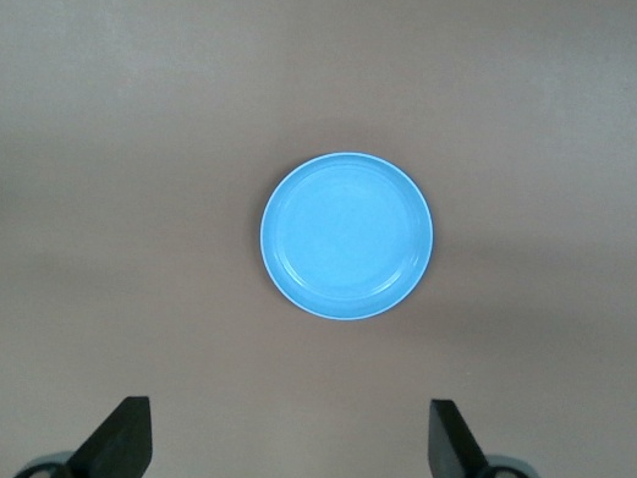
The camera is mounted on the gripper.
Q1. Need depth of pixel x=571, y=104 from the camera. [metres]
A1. 0.531 metres.

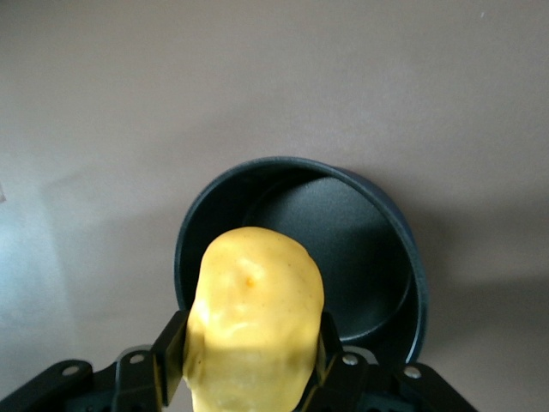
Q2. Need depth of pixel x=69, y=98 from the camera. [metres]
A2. 0.395 metres.

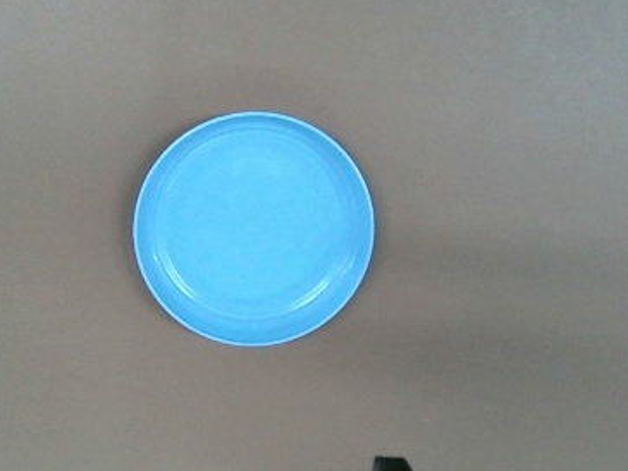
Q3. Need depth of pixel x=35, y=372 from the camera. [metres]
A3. 0.574 metres.

